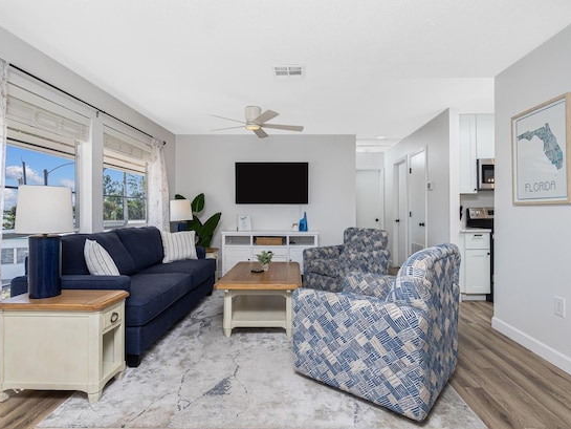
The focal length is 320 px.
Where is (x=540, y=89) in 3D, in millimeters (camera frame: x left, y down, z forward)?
(-1999, -978, 2446)

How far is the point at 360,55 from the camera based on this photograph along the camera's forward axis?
260cm

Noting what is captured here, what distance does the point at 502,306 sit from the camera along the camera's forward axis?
9.57ft

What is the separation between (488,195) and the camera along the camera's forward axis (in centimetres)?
432

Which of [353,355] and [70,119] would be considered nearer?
[353,355]

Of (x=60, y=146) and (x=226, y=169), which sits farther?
(x=226, y=169)

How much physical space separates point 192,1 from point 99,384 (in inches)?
93.6

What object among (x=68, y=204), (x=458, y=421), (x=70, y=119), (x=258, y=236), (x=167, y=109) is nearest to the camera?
(x=458, y=421)

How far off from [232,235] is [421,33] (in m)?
3.79

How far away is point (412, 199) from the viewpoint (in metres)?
5.36

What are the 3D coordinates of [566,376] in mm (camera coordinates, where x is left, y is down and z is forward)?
(-1921, 1102, 2126)

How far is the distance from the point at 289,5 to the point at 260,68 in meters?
0.91

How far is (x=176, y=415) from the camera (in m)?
1.73

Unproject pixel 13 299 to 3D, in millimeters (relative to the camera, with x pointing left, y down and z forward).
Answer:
(1677, 523, 1974)

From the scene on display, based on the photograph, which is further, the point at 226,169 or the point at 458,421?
the point at 226,169

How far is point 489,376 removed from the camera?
7.01ft

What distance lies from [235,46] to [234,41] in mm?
80

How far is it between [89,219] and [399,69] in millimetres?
3440

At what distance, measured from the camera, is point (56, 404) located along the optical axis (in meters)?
1.86

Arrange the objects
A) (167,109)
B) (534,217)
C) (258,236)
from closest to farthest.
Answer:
1. (534,217)
2. (167,109)
3. (258,236)

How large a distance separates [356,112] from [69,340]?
3.80 metres

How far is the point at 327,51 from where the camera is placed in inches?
101

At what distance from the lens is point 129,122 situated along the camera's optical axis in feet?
13.3
